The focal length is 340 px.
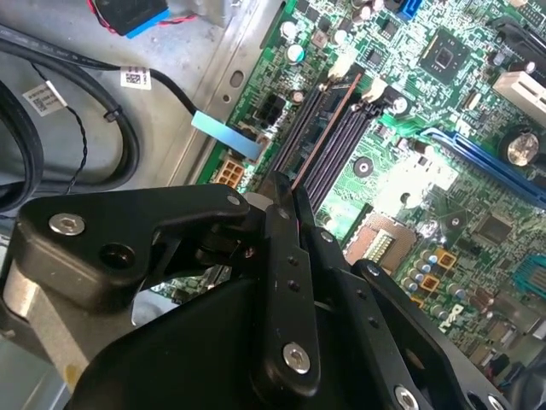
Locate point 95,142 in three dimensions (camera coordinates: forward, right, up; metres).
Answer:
(0.182, -0.096, 0.034)

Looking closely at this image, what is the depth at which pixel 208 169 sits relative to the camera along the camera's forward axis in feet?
0.600

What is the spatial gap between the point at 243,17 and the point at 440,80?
0.112m

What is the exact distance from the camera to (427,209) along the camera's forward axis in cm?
21.0

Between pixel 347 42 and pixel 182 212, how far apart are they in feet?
0.436

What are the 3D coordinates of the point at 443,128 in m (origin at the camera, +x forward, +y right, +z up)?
(0.194, 0.099, 0.044)

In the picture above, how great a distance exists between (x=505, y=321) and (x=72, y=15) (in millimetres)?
325

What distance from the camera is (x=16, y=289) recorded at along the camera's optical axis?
6.8cm

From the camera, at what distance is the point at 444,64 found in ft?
0.597

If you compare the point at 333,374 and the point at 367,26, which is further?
the point at 367,26

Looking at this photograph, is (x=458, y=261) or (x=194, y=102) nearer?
(x=194, y=102)

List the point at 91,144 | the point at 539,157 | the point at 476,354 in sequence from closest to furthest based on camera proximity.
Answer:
1. the point at 91,144
2. the point at 539,157
3. the point at 476,354

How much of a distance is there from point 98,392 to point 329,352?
47mm

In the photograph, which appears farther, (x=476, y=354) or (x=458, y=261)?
(x=476, y=354)

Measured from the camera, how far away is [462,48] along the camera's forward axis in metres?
0.181

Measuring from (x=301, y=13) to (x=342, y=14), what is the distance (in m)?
0.021

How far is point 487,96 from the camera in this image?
191 millimetres

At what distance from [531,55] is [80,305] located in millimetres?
236

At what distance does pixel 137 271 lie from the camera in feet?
0.218

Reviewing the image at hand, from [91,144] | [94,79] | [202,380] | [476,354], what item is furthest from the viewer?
[476,354]

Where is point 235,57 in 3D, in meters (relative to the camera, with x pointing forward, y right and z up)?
(0.178, -0.020, 0.078)

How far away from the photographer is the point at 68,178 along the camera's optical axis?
0.606 feet

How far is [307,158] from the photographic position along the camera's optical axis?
181 millimetres
